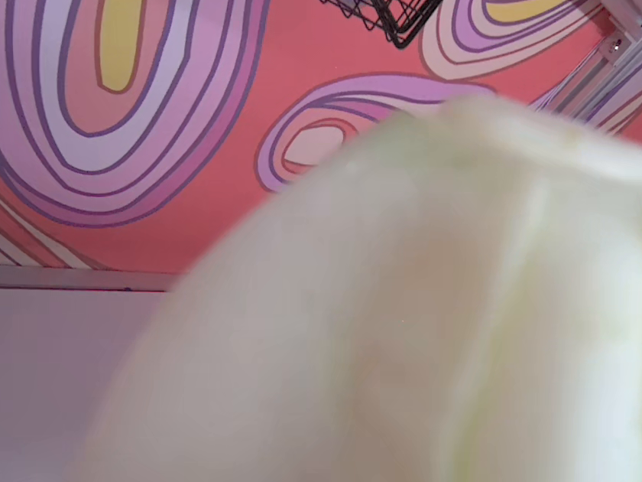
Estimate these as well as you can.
In this photo, of the spot at (x=627, y=129) and the spot at (x=285, y=53), the more distant one is the spot at (x=627, y=129).
